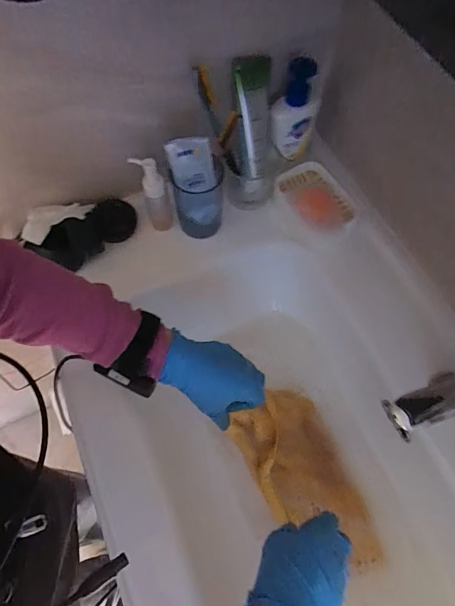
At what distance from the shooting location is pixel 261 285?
590 mm

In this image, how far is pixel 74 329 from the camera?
347mm

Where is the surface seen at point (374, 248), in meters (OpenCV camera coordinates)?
(0.221, -0.083, 0.579)

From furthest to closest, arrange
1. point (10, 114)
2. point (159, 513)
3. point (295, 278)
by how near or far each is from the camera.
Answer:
point (295, 278)
point (159, 513)
point (10, 114)

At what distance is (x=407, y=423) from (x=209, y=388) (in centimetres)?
19.8

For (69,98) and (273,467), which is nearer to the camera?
(69,98)

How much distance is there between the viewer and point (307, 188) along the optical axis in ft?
1.880

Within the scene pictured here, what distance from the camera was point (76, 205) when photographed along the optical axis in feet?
1.757

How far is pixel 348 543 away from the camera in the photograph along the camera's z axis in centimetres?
39.1

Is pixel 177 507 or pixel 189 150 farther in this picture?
pixel 177 507

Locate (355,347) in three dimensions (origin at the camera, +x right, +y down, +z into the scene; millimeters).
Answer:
(214, 75, 643)

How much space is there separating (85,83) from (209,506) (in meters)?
0.542

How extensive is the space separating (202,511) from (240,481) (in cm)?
6.5

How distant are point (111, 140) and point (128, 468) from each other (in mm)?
427

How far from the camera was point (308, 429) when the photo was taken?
1.869ft

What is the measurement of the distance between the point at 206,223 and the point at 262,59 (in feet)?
0.718

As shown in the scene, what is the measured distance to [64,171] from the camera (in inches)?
19.63

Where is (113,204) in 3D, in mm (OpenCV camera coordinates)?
(-162, -141, 546)

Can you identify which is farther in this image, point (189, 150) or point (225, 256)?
point (225, 256)

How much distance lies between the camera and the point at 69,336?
1.135ft

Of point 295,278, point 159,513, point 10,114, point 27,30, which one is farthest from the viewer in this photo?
point 295,278

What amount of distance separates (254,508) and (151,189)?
45.4cm

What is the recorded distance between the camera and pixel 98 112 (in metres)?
0.443
